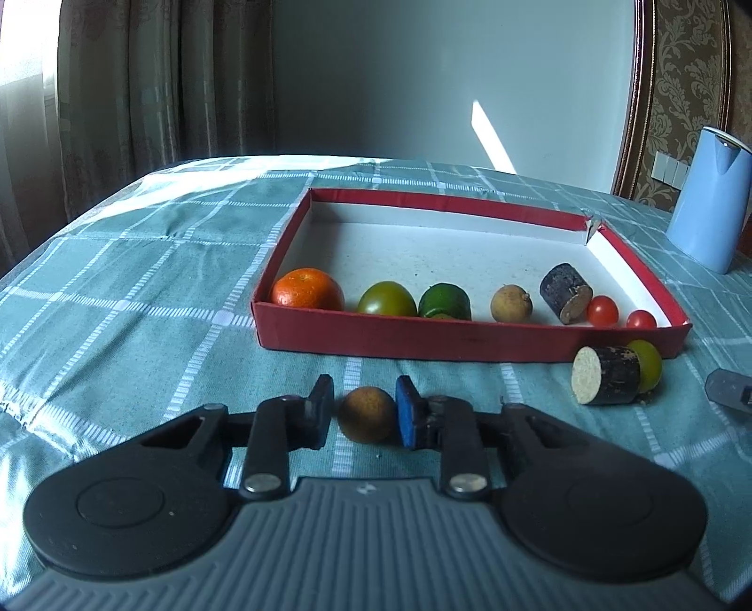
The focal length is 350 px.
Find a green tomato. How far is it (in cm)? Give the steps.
Pixel: (387, 298)
Edge pixels: (361, 296), (413, 299)
Size in pixels = √((413 - 361)² + (299 - 296)²) = 52 px
Real size ≈ 2.9 cm
Depth = focal length × real size / size in pixels = 350 × 2.9 / 52 = 19.5 cm
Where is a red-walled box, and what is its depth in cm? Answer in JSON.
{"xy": [419, 240], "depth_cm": 31.4}
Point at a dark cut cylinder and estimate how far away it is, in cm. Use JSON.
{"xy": [565, 289], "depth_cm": 22.0}
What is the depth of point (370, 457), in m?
0.143
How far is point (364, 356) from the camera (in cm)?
19.6
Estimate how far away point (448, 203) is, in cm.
33.3
